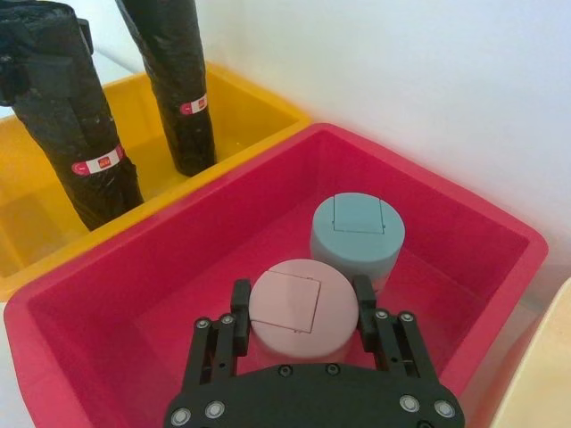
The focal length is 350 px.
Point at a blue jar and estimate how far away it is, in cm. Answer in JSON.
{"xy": [357, 234], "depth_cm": 18.6}
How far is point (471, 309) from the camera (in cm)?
23.9
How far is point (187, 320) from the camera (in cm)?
23.6
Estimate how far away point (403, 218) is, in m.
0.259
